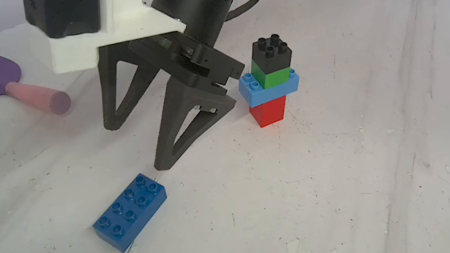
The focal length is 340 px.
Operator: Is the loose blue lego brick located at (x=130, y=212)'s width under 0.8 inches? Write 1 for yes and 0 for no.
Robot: 0
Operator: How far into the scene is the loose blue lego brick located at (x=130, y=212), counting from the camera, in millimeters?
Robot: 316
